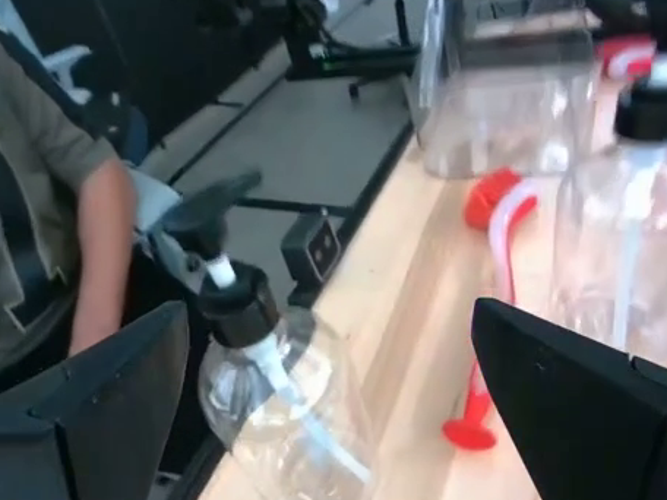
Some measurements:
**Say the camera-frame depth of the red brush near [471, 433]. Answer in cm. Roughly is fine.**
28cm

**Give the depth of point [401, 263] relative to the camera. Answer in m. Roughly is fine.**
0.42m

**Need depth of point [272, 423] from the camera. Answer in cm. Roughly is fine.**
20cm

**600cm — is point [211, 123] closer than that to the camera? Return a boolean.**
True

